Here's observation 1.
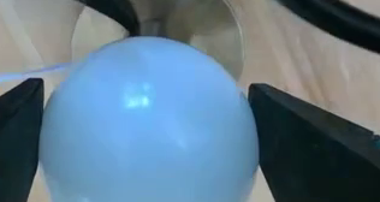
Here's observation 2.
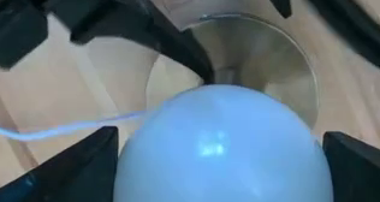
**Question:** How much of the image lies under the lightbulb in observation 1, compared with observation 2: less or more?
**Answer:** More

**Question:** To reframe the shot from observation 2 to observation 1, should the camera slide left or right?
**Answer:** Right

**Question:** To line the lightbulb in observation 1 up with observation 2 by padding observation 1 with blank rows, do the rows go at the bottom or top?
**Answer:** Top

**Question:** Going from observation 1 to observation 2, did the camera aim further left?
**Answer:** Yes

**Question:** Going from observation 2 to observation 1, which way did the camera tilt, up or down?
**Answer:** Down

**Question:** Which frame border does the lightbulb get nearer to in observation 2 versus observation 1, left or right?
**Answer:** Right

